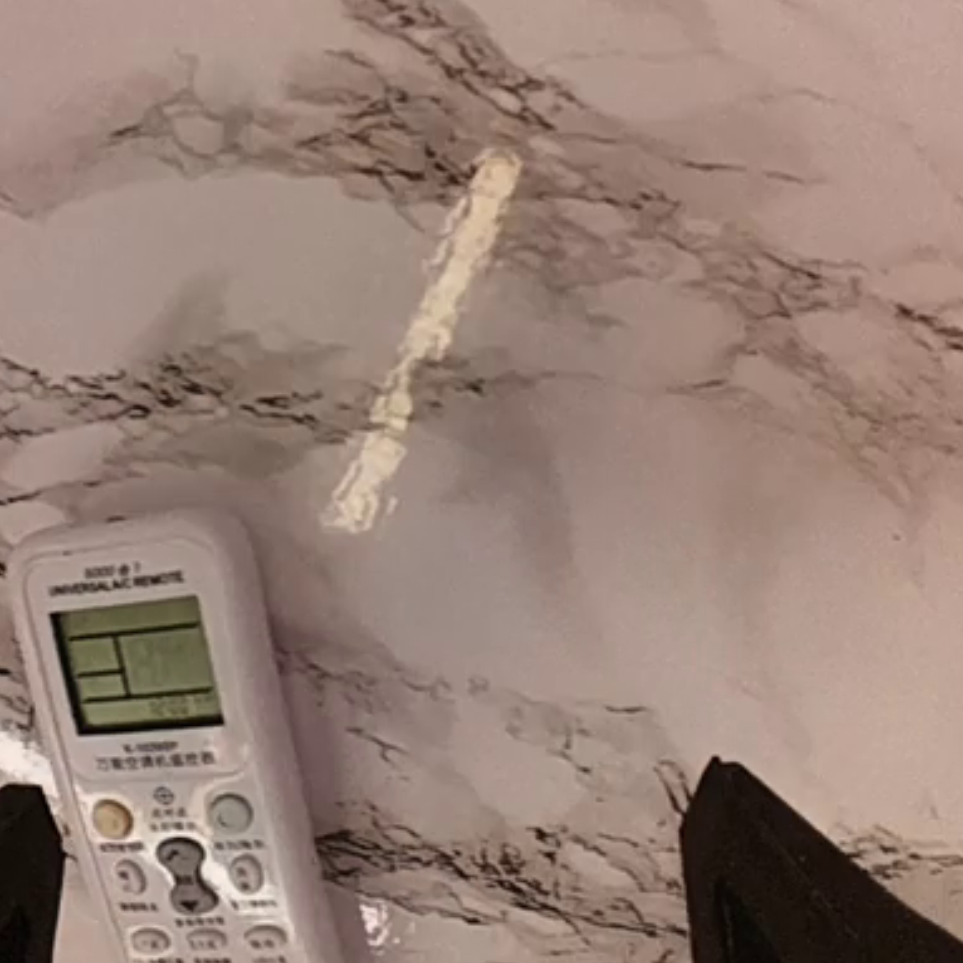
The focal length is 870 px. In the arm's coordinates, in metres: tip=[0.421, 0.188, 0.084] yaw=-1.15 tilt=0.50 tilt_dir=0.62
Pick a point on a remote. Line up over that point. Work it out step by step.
Remote: at (142, 624)
Where the gripper would land: (406, 659)
Offset right in the picture: about -0.048 m
Offset up in the picture: about 0.010 m
Picture right, in the arm's axes = (cos(yaw), sin(yaw)) = (cos(-1.15), sin(-1.15)) = (0.408, -0.913)
Picture up, in the arm's axes = (-sin(yaw), cos(yaw)) = (0.913, 0.408)
Move = offset right * picture right + offset up * picture up = -0.048 * (0.408, -0.913) + 0.010 * (0.913, 0.408) = (-0.010, 0.048) m
New position = tip + move = (0.421, 0.188) + (-0.010, 0.048) = (0.411, 0.236) m
Distance to move = sqrt((-0.010)^2 + 0.048^2) = 0.049 m
Already lined up (within 0.02 m)? 0.049 >= 0.02, so no
